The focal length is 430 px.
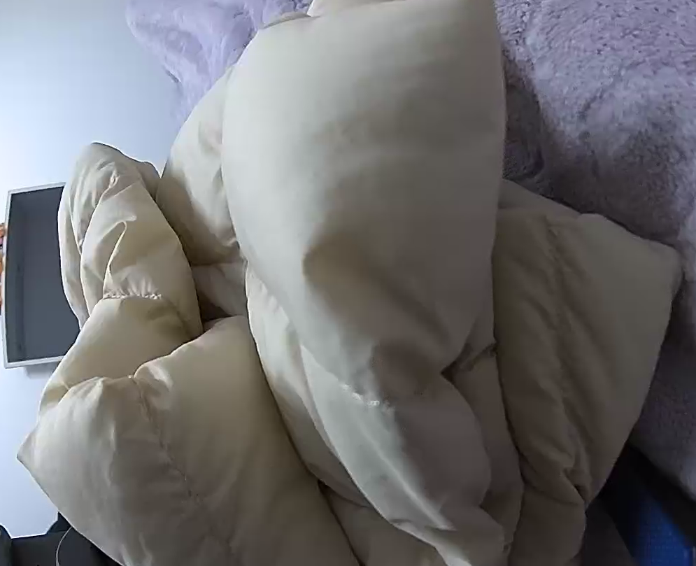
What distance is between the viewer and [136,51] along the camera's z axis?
1.701 m

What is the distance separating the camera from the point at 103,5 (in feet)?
5.414

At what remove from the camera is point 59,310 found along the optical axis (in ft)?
4.427

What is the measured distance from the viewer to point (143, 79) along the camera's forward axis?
5.572 ft

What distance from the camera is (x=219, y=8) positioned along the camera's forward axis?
446 millimetres

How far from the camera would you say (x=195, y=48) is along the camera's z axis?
46.6cm

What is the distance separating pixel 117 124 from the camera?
5.311 feet

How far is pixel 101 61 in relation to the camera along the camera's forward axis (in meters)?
1.620

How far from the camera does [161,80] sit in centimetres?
173.7
